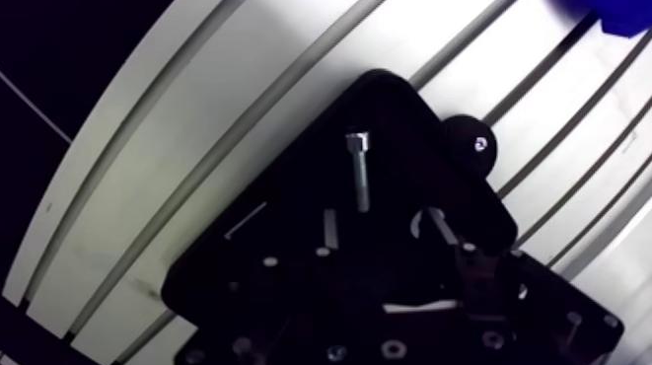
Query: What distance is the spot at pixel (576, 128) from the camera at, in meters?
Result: 0.223 m or so.
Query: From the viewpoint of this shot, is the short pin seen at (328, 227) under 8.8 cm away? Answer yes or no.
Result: No
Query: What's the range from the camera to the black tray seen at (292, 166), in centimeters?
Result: 20.3 cm or so.
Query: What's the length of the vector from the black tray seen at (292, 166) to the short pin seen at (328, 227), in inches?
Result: About 2.2 in apart.
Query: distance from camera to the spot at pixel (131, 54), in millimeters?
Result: That's 175 mm.
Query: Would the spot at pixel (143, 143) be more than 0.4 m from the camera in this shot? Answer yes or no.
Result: No
